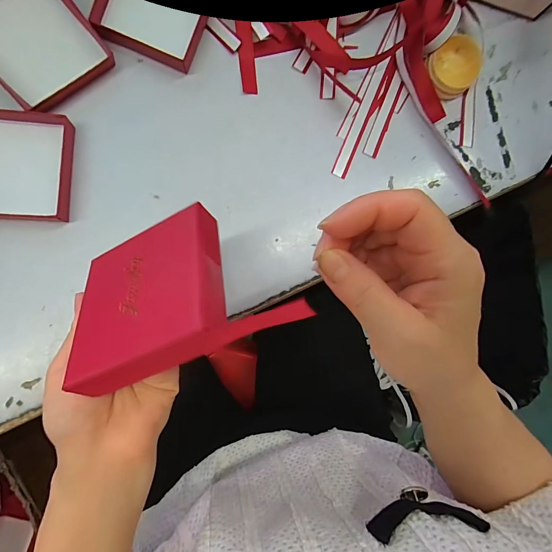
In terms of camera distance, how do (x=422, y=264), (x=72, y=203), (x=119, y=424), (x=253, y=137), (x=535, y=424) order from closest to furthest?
(x=422, y=264), (x=119, y=424), (x=72, y=203), (x=253, y=137), (x=535, y=424)

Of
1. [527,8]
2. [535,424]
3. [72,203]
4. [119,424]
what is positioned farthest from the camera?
[535,424]

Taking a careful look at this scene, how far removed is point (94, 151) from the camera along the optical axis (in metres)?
0.29

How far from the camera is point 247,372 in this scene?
497 mm

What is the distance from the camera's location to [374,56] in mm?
323

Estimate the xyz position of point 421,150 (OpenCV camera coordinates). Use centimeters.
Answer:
(15.9, -13.7, 34.4)

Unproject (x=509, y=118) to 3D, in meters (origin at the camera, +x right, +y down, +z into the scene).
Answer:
(0.269, -0.181, 0.363)

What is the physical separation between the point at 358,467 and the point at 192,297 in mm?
215

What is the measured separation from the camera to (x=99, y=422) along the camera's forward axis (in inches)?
7.12

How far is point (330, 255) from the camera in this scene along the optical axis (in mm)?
145

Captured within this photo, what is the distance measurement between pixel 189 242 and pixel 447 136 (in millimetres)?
326

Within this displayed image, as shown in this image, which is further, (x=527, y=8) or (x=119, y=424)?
(x=527, y=8)

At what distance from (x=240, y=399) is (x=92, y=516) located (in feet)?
1.02

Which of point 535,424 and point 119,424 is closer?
point 119,424

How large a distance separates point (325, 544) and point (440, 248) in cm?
18.0

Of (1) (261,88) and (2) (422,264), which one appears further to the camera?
(1) (261,88)

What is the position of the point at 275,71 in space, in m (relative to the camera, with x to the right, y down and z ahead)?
(-0.001, -0.211, 0.327)

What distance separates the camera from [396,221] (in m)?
0.13

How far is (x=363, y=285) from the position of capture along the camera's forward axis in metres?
0.14

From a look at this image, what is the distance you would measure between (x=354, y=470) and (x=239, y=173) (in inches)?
11.33

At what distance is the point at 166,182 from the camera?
12.07 inches

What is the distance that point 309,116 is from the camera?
330 mm

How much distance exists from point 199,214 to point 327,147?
19.5 centimetres
